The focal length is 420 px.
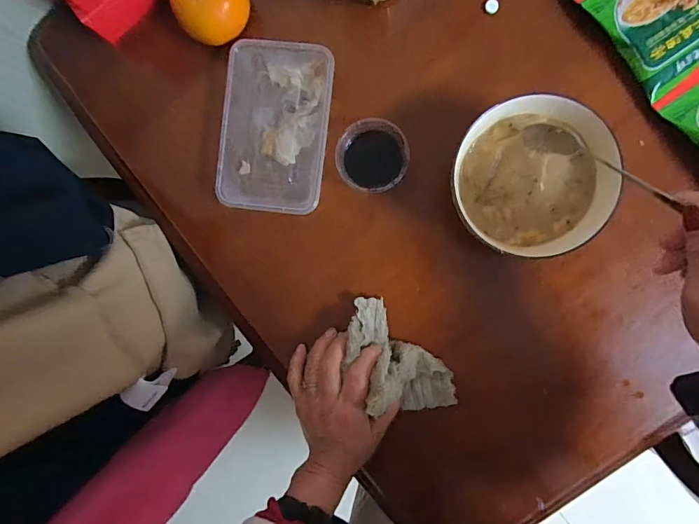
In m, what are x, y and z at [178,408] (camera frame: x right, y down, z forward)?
(-0.202, 0.173, 0.498)

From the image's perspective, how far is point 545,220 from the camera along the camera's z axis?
1.247 feet

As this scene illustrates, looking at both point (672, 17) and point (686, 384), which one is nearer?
point (686, 384)

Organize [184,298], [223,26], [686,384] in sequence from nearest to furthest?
[686,384]
[223,26]
[184,298]

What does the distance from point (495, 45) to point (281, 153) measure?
0.242m

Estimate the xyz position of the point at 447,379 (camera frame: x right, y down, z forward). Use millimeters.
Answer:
(100, 120, 430)

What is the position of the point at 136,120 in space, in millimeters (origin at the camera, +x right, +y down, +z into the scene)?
(-233, -155, 461)

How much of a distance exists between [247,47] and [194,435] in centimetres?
41.3

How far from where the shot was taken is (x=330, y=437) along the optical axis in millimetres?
403

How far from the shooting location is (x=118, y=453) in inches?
15.71

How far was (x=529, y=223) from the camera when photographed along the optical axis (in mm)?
384

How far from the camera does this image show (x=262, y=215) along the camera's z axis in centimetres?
45.2

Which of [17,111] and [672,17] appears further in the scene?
[17,111]

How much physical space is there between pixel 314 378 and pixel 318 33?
14.51 inches

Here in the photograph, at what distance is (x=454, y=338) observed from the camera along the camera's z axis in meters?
0.461

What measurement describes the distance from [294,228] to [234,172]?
0.084m

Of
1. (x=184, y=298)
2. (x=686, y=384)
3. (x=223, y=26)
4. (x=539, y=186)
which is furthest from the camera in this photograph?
(x=184, y=298)

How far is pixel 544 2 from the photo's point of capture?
40.9cm

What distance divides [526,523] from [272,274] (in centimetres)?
36.9

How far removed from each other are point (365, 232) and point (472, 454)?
265 millimetres

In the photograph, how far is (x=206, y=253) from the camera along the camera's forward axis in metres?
0.456

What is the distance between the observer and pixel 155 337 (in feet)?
1.322
